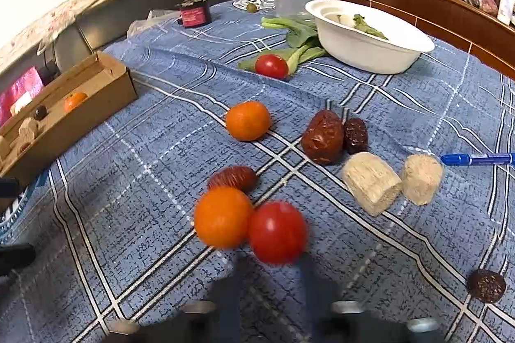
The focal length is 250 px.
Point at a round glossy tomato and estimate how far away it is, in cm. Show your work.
Location: (278, 232)
Edge pixels: (278, 200), (278, 265)
Size in the image = 265 - 200 = 65 px
Actual size: about 3.1 cm
Distance from the camera = focal length * actual size / size in the image = 250 * 3.1 / 65 = 11.9 cm
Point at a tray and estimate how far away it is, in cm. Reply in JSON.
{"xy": [67, 123], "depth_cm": 19.4}
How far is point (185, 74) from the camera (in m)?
0.269
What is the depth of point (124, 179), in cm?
17.3
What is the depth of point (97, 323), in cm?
11.0
